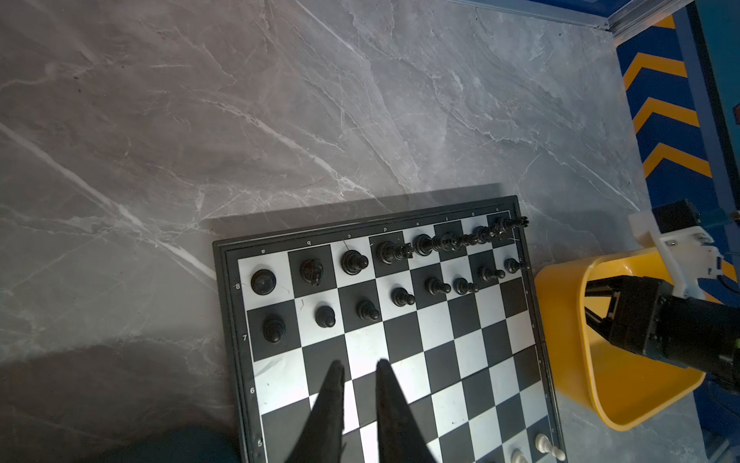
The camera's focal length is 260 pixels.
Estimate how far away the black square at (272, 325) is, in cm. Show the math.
True size ≈ 3.5 cm
Edges: (267, 306), (279, 353)
Size in the image = √((279 - 267)² + (353 - 306)²) = 49 px
Distance from the camera = focal length × true size / size in the image = 260 × 3.5 / 49 = 18.6 cm
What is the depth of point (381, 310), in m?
0.23
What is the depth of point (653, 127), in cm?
49.2
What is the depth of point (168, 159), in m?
0.20
